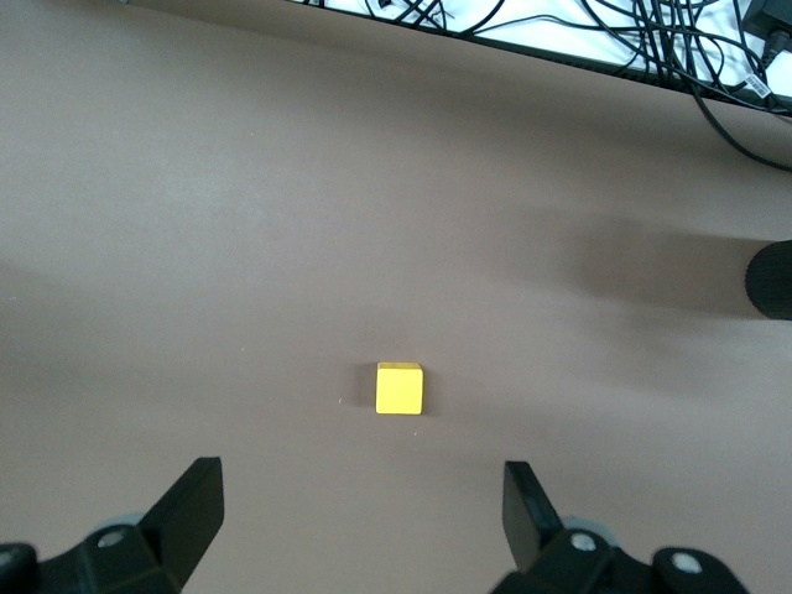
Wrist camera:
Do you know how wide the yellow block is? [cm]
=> 5.0 centimeters.
